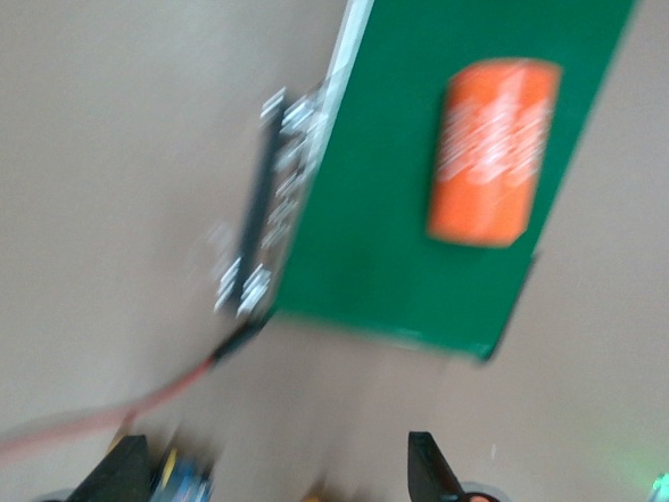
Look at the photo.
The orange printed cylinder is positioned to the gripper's right.
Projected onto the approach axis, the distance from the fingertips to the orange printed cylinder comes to 6.8 cm.
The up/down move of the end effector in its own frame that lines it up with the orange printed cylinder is 14.5 cm up.
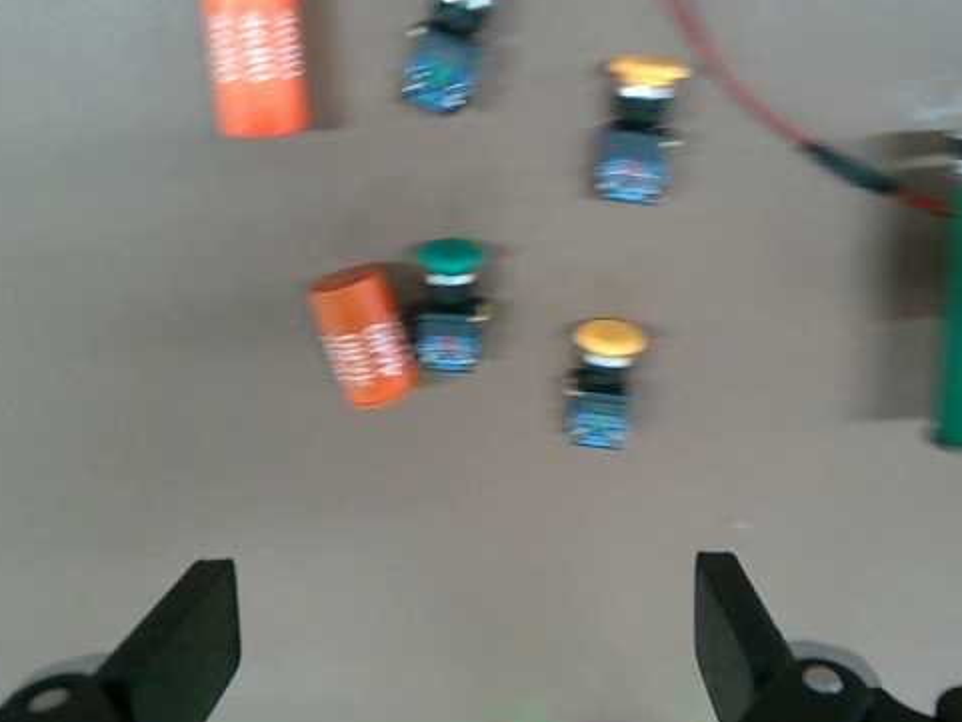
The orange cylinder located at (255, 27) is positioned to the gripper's left.
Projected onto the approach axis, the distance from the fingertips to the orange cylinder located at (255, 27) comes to 26.0 cm.
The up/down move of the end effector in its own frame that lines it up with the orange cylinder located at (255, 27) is 17.4 cm up.
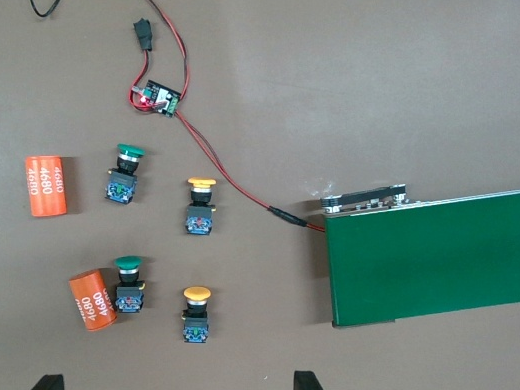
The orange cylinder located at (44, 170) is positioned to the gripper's left.
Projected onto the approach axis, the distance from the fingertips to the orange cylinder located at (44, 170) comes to 36.4 cm.
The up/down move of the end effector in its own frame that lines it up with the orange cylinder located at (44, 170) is 11.8 cm up.
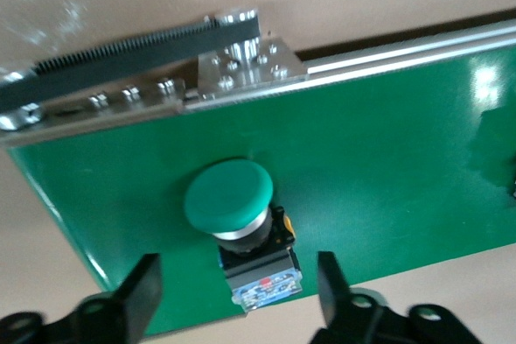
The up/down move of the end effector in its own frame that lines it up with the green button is 3.7 cm up.
